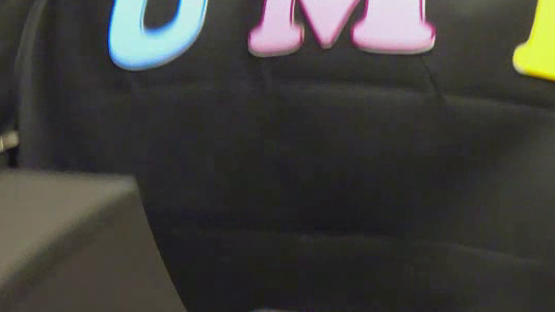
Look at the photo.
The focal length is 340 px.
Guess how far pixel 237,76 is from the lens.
About 639 mm.
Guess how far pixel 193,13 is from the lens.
About 649 mm.
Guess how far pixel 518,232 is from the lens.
About 498 mm.
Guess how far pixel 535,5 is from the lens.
About 425 mm.
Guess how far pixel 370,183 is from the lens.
About 582 mm.
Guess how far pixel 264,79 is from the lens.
About 622 mm.
